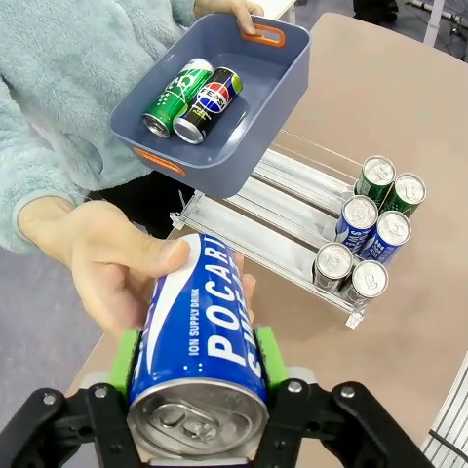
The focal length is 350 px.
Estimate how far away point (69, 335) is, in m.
1.591
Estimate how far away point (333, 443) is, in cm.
9.8
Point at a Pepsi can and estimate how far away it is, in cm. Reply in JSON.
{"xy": [196, 119], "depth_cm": 45.7}
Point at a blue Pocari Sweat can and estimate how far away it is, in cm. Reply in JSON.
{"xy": [196, 390], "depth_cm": 10.0}
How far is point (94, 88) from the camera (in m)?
0.481
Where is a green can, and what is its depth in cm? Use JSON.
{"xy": [185, 85], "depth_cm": 48.1}
